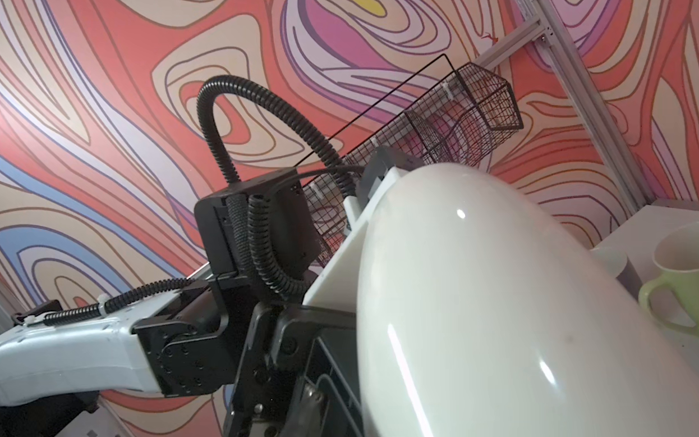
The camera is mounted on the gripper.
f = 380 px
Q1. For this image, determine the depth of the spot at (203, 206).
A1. 242 millimeters

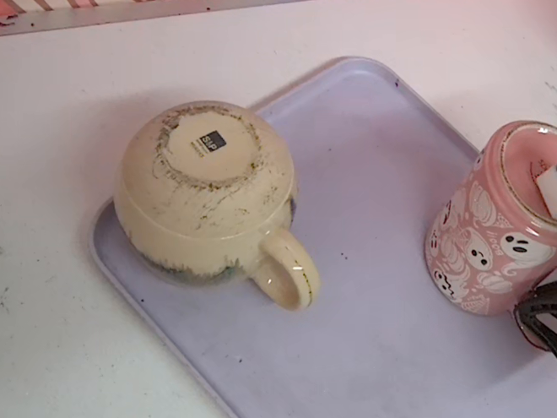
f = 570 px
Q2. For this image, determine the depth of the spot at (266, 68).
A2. 499 millimeters

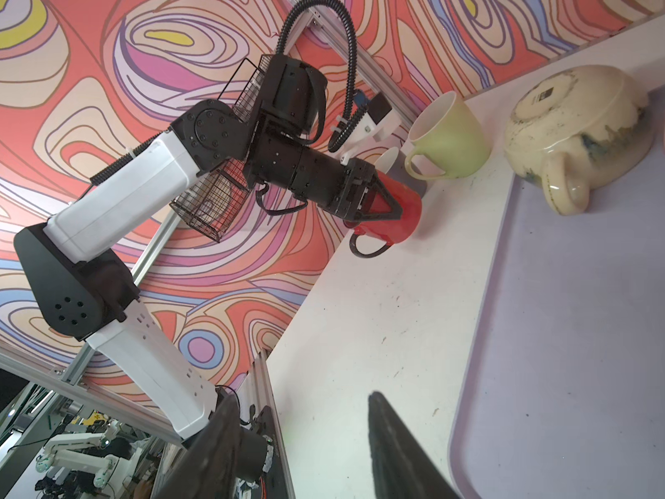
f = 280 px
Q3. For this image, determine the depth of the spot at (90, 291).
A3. 290 millimeters

